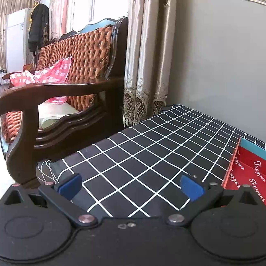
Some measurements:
Which is farther away in this picture, the point at column 250, row 108 or the point at column 9, row 126?
=> the point at column 9, row 126
Which is farther away in this picture, the point at column 59, row 118 or the point at column 199, row 123?
=> the point at column 59, row 118
Which is farther away in this picture, the point at column 197, row 76 or the point at column 113, row 111?
=> the point at column 113, row 111
How far from the point at column 9, row 126 is the point at column 113, row 111 (cm)?
=> 53.1 centimetres
In this picture, how far from the camera is the point at column 14, row 179 (cm)?
=> 46.3 centimetres
